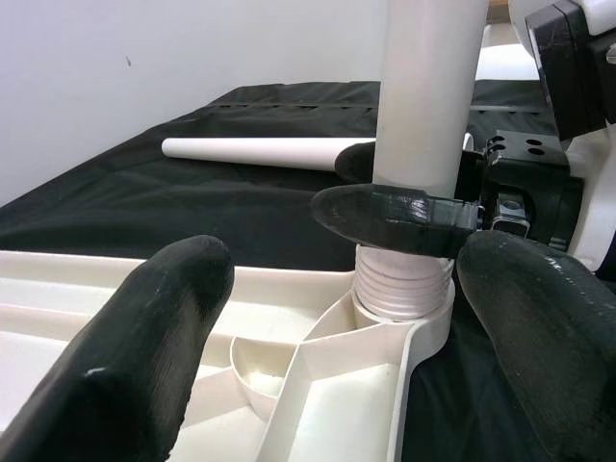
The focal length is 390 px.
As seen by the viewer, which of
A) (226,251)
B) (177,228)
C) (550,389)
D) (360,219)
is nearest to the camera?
(550,389)

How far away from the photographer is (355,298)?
0.194m

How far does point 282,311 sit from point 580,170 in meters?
0.163

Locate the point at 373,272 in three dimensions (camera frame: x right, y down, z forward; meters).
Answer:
(0.029, 0.021, 0.177)

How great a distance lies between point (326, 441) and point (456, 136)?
133 millimetres

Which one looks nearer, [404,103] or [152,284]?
[152,284]

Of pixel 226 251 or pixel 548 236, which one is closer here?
pixel 226 251

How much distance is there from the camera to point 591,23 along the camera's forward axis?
115mm

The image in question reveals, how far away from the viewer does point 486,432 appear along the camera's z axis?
0.508 feet

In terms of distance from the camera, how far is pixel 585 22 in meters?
0.115

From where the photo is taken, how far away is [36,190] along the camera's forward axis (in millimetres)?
475

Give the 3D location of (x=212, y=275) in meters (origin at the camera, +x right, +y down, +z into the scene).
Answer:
(-0.022, 0.011, 0.084)

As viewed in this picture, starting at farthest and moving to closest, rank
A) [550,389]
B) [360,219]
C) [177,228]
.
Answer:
[177,228]
[360,219]
[550,389]

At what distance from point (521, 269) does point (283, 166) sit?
12.94 inches

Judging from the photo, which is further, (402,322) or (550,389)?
(402,322)

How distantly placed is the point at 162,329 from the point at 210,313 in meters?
0.022

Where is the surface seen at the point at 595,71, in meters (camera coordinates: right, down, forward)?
(0.089, -0.048, 0.119)

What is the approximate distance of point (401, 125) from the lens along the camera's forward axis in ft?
0.488

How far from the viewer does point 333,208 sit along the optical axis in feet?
0.498

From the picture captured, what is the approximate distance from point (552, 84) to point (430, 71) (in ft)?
0.133

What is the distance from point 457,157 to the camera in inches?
5.92

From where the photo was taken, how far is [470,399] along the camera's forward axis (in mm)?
169

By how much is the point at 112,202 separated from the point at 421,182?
0.358 metres
